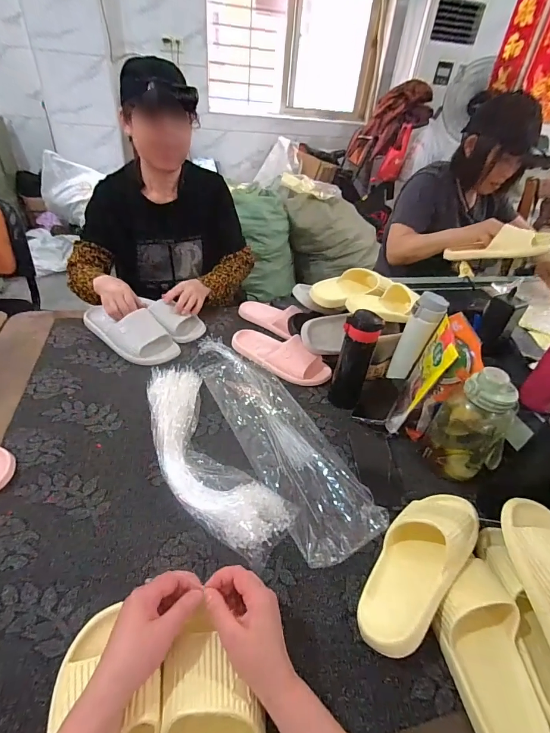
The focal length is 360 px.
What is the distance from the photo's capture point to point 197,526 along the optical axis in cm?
54.9

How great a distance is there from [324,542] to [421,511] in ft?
0.494

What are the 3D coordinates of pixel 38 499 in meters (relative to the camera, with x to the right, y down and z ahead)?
(-0.363, 0.204, 0.558)

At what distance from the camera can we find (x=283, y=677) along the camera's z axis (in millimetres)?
371

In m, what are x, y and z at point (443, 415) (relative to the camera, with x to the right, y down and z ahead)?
(0.300, 0.087, 0.645)

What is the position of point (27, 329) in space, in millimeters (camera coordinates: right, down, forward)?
(-595, -89, 872)

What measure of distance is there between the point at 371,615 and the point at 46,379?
72.3 centimetres

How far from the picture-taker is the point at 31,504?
54.9cm

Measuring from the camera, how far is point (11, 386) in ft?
2.383

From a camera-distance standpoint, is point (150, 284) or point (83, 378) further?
point (150, 284)

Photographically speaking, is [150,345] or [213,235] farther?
[213,235]

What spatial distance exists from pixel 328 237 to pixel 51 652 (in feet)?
7.172

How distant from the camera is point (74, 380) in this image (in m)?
0.762

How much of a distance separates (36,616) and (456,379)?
0.731 meters

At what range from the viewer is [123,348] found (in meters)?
0.818

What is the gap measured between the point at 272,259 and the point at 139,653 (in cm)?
203.2

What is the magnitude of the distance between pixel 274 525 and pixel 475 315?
2.128 feet

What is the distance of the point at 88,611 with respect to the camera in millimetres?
458

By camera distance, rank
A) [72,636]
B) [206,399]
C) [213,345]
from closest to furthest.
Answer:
[72,636], [206,399], [213,345]

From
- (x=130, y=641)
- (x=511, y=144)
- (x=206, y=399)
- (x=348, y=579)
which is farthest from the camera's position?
(x=511, y=144)

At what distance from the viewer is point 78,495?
1.870 ft

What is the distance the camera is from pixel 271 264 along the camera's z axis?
2.177 m

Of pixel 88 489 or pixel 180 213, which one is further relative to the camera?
pixel 180 213
